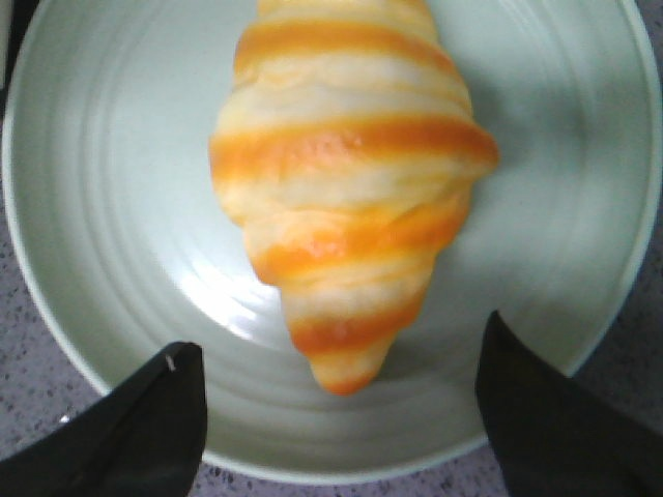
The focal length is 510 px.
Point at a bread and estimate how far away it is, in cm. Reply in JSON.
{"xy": [350, 150], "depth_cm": 12.6}
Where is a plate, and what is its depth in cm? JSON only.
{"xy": [132, 258], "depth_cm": 17.9}
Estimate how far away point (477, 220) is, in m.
0.169
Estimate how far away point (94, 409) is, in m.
0.085
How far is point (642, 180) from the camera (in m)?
0.144
